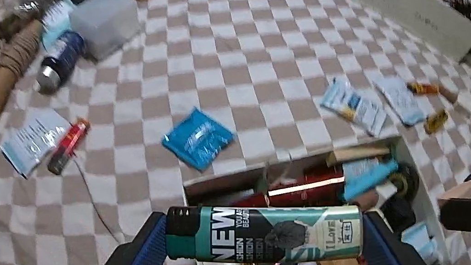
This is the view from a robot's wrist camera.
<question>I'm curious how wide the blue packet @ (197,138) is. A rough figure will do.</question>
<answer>Approximately 6 cm.</answer>
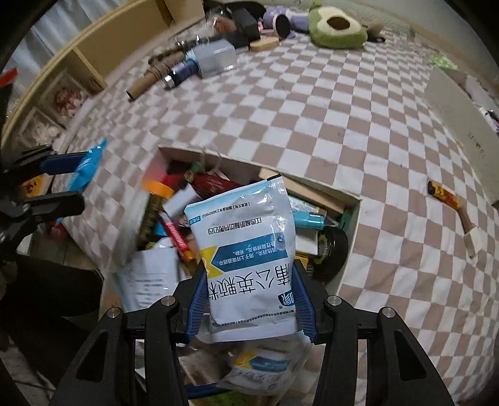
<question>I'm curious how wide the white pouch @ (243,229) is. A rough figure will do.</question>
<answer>Approximately 5 cm.</answer>
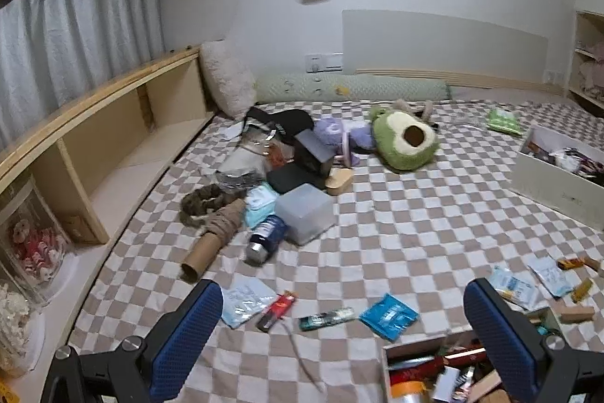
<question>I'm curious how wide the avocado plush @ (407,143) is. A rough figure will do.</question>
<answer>Approximately 19 cm.</answer>
